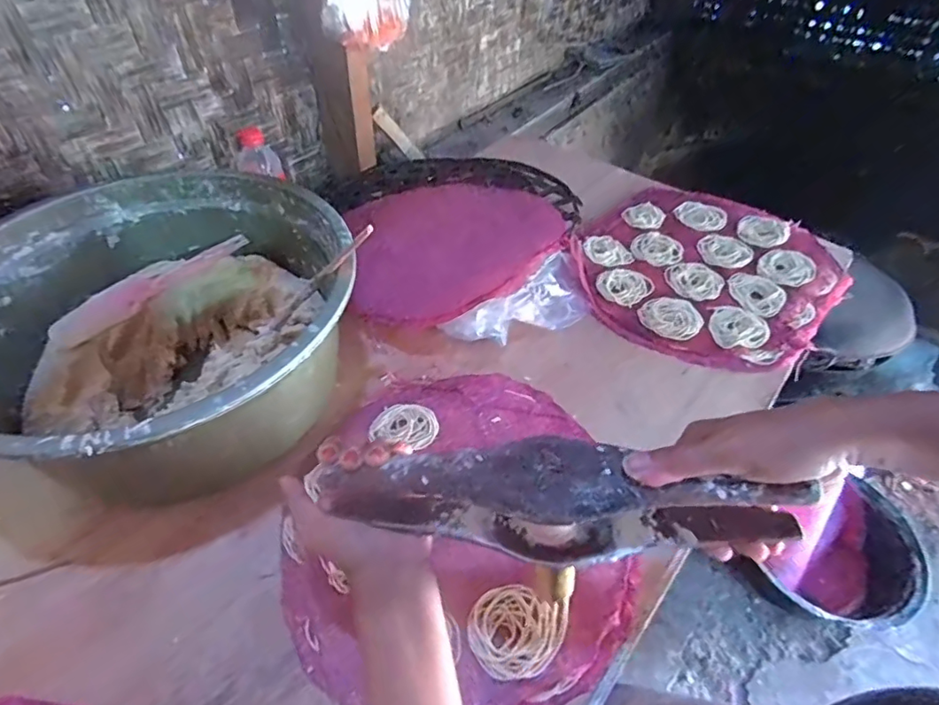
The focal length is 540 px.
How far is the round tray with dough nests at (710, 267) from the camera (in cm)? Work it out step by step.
Endpoints: (573, 234), (823, 322)
Real size ≈ 38.1 cm
Apparent size = sqrt((823 - 573)^2 + (322 - 234)^2) = 265 px
Depth = focal length * real size / apparent size = 540 * 38.1 / 265 = 77.6 cm
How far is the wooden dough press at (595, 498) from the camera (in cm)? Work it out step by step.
Endpoints: (316, 495), (821, 495)
Real size ≈ 34.3 cm
Apparent size = 821 - 316 = 505 px
Depth = focal length * real size / apparent size = 540 * 34.3 / 505 = 36.7 cm
